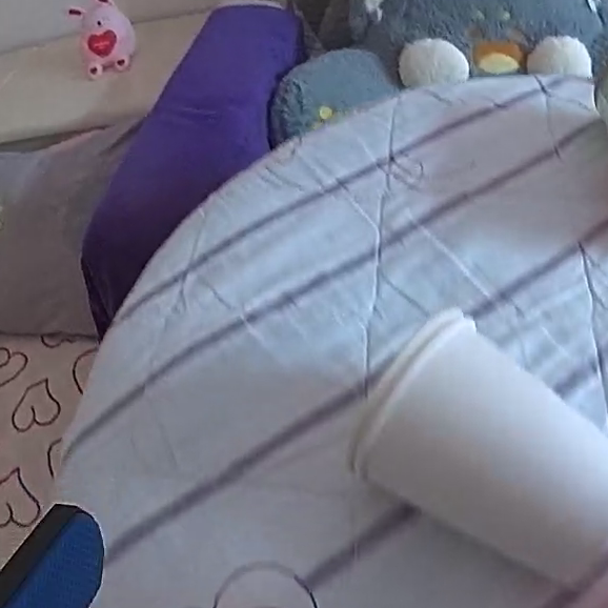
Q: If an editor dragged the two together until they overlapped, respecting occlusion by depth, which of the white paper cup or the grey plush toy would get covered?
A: the grey plush toy
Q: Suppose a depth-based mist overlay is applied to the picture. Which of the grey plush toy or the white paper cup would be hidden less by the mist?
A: the white paper cup
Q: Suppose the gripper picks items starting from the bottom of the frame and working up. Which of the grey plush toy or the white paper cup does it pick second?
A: the grey plush toy
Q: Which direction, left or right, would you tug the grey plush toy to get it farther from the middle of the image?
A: right
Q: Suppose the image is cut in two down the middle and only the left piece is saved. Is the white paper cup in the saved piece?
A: no
